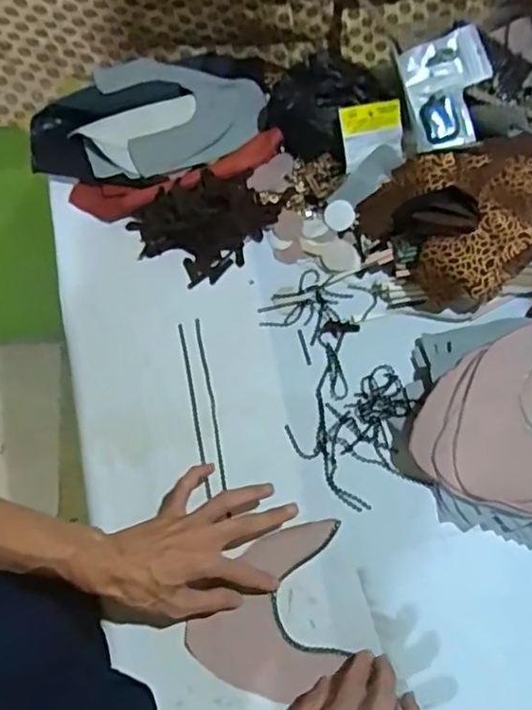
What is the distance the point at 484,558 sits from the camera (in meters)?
0.604

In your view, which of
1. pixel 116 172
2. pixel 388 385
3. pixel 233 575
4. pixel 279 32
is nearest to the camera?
pixel 233 575

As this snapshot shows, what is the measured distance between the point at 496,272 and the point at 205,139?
0.388 metres

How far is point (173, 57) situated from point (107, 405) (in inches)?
19.94

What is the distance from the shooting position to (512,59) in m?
0.786

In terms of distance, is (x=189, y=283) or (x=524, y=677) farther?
(x=189, y=283)

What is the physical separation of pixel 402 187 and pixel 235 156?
20.8 centimetres

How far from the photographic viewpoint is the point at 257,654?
567 millimetres

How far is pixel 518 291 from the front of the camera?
716 millimetres

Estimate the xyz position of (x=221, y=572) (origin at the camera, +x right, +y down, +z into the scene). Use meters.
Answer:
(-0.040, 0.194, 0.542)

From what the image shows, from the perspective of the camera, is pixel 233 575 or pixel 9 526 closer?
pixel 9 526

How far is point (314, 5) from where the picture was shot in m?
0.824

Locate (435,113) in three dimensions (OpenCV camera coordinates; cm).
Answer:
(20.7, -29.4, 77.9)

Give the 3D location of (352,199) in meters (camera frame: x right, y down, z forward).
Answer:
(0.101, -0.180, 0.736)

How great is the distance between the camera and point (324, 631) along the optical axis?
572 millimetres

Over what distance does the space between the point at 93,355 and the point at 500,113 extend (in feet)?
1.795

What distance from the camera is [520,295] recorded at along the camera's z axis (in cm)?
71.9

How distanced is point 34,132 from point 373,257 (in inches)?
17.54

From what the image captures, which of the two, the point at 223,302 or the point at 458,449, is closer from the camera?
the point at 458,449

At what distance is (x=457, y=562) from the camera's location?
1.979 feet

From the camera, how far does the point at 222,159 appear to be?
2.518 feet

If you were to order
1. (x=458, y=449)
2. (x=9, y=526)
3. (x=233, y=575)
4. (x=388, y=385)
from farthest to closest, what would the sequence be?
1. (x=388, y=385)
2. (x=458, y=449)
3. (x=233, y=575)
4. (x=9, y=526)

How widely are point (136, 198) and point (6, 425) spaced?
1.004 m
